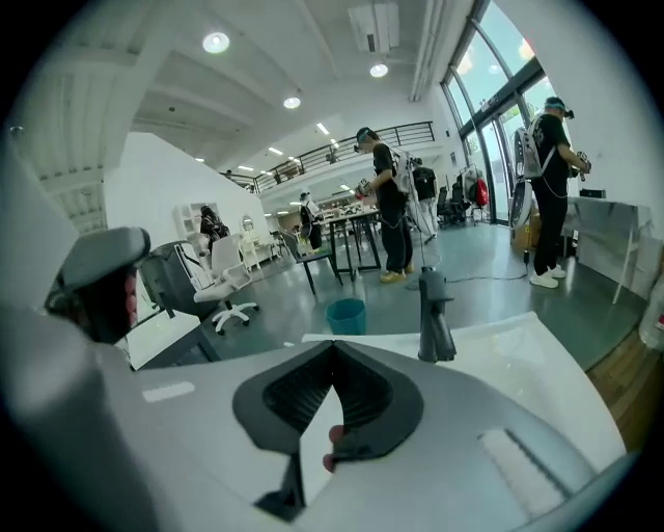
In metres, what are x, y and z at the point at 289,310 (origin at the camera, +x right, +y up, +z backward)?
(-0.448, -0.468, -1.477)

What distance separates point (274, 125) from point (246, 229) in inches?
180.25

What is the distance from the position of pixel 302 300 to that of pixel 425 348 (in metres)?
1.496

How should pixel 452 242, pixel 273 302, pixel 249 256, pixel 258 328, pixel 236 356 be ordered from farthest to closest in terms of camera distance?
pixel 249 256 > pixel 452 242 > pixel 273 302 > pixel 258 328 > pixel 236 356

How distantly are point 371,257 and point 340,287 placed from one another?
1.012m

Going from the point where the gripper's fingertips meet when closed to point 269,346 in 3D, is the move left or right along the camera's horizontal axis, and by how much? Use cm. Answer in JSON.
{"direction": "left", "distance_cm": 47.7}

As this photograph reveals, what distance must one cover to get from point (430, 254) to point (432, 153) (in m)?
4.213

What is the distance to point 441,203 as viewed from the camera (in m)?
3.628

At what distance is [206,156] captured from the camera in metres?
4.942

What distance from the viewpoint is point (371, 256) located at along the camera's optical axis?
258.6 centimetres

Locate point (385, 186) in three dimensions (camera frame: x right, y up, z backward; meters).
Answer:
(0.475, 0.724, -1.358)

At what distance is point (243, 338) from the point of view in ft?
3.736

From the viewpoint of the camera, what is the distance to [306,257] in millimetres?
1681

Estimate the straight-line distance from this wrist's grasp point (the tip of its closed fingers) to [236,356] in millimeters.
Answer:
1267

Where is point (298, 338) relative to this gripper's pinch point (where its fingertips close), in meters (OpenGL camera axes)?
(-0.264, -0.500, -0.960)

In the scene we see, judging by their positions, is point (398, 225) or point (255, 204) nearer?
point (398, 225)

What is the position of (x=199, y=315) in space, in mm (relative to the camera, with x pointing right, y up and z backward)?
(-1690, -654, -1534)

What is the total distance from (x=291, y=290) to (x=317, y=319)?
32.98 inches

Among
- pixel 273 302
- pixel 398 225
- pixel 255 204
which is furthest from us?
pixel 255 204

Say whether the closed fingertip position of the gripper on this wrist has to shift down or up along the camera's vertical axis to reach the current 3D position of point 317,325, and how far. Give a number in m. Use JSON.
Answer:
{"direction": "down", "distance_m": 0.439}

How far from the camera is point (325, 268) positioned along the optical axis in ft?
8.282

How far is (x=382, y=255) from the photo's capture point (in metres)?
2.575

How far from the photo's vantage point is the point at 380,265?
1.940 meters

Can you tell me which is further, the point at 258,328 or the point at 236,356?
the point at 258,328

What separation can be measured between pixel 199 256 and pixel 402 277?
324.7 cm

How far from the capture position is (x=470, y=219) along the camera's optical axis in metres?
3.516
